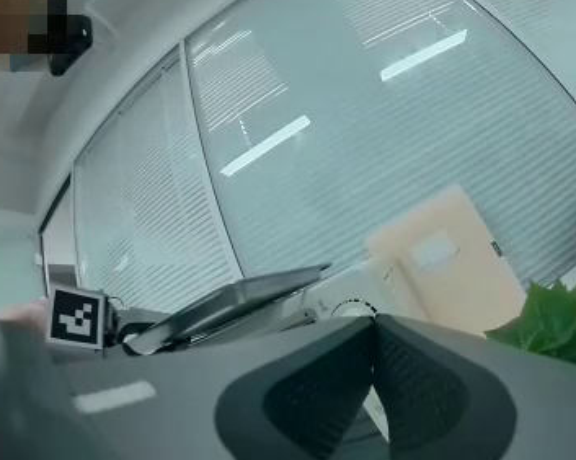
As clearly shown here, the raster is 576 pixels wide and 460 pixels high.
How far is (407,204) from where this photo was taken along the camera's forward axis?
520mm

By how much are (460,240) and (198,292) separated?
2.488 feet

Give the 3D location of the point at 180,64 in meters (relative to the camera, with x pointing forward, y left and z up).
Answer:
(1.013, 0.544, 0.723)

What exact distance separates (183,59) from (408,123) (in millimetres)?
1023

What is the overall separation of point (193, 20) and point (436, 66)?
1.18 m

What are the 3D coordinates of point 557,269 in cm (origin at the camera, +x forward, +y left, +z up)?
(34.0, -58.0, -12.0)

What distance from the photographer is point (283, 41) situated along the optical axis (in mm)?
735

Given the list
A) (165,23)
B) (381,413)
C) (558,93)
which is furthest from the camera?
(165,23)

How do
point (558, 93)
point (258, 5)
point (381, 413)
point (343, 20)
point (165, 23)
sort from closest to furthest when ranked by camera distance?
point (381, 413)
point (558, 93)
point (343, 20)
point (258, 5)
point (165, 23)

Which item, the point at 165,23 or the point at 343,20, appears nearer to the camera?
the point at 343,20

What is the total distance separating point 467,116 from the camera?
1.482 feet

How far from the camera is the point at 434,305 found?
1.327ft

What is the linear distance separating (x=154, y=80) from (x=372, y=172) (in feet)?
3.94

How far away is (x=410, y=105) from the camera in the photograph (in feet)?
1.72

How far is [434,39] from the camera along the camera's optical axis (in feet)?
1.61

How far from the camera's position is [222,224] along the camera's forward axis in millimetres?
768

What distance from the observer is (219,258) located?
2.537 feet

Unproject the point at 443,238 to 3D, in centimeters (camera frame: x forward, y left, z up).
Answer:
(40.6, -28.8, -2.5)

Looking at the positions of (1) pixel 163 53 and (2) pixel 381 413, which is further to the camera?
(1) pixel 163 53

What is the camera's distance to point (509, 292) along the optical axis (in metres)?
0.34

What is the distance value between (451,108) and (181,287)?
97.4cm

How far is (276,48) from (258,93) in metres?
0.19
